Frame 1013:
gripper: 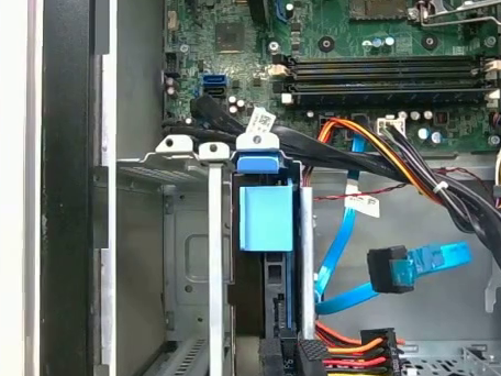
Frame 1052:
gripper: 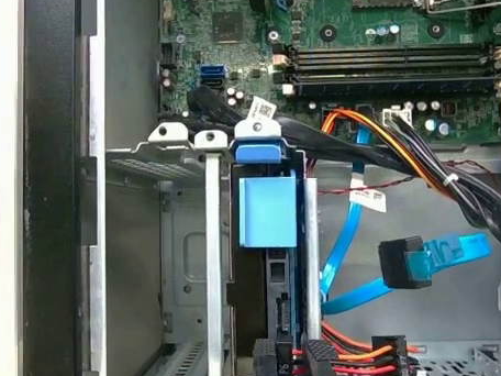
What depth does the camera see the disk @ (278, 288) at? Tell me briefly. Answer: 166 mm from the camera.
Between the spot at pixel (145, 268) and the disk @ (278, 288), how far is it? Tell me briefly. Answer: Close to 137 mm.
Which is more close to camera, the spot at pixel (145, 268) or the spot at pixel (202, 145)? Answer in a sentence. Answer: The spot at pixel (202, 145) sits closer.
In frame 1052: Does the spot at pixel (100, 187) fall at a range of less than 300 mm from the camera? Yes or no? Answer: yes
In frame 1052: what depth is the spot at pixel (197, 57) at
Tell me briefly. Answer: Maybe 311 mm.
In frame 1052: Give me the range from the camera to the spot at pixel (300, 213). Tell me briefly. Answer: 172 mm.
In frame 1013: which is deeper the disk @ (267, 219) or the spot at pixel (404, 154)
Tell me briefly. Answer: The spot at pixel (404, 154), by depth.
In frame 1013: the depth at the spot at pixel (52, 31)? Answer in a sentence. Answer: The depth is 168 mm.
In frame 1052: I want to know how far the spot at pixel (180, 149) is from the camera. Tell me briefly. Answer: Around 180 mm.
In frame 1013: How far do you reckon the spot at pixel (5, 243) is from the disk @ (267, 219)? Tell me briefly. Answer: Roughly 268 mm.
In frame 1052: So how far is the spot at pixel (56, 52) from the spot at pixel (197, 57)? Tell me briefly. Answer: Just about 165 mm.
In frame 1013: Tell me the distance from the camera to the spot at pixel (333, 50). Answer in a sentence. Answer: The spot at pixel (333, 50) sits about 319 mm away.
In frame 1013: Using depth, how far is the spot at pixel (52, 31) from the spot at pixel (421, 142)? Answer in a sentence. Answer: They're about 245 mm apart.
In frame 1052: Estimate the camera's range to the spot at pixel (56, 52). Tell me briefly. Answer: 155 mm from the camera.
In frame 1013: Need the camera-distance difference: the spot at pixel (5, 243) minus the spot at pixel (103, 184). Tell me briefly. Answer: Something like 179 mm.
